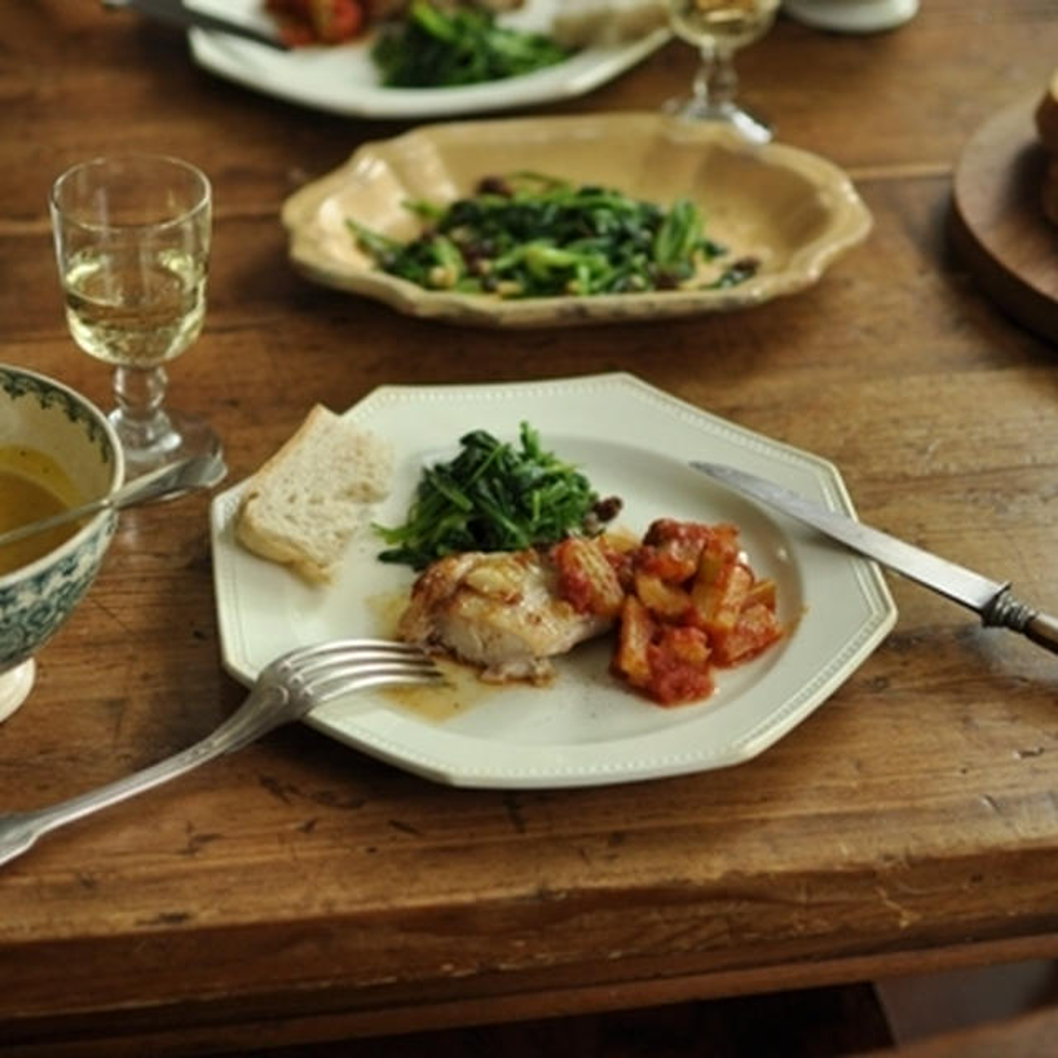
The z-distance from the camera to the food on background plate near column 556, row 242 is 130 centimetres.
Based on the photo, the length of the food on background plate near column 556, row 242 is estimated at 19 centimetres.
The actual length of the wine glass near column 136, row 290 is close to 13 centimetres.
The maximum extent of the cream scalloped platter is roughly 28 centimetres.
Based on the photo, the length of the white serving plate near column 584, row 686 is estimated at 25 centimetres.
